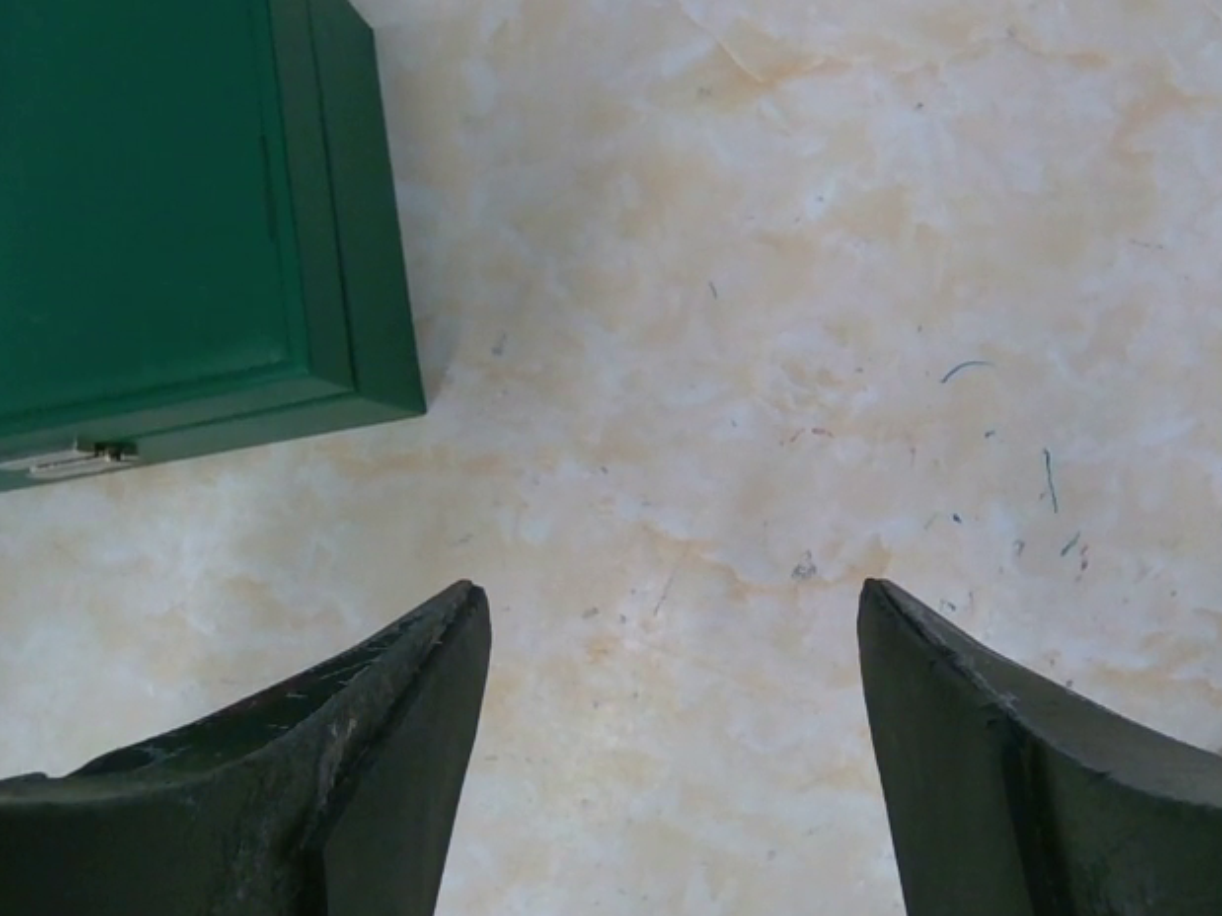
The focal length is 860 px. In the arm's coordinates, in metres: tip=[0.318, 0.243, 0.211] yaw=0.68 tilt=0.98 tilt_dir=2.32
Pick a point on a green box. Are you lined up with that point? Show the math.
Green box: at (133, 305)
Going straight down, the gripper lands at: (728, 582)
Gap right in the image ≈ -0.186 m
Gap up in the image ≈ 0.088 m
Image right, in the arm's axes = (cos(yaw), sin(yaw)) = (cos(0.68), sin(0.68)) = (0.778, 0.629)
Image up, in the arm's axes = (-sin(yaw), cos(yaw)) = (-0.629, 0.778)
Move = gap right × image right + gap up × image up = -0.186 × (0.778, 0.629) + 0.088 × (-0.629, 0.778) = (-0.200, -0.049) m
Goal = tip + move = (0.318, 0.243) + (-0.200, -0.049) = (0.118, 0.194) m
Distance to move = √((-0.200)² + (-0.049)²) = 0.206 m
Lined up (within 0.02 m)? 0.206 ≥ 0.02, so no
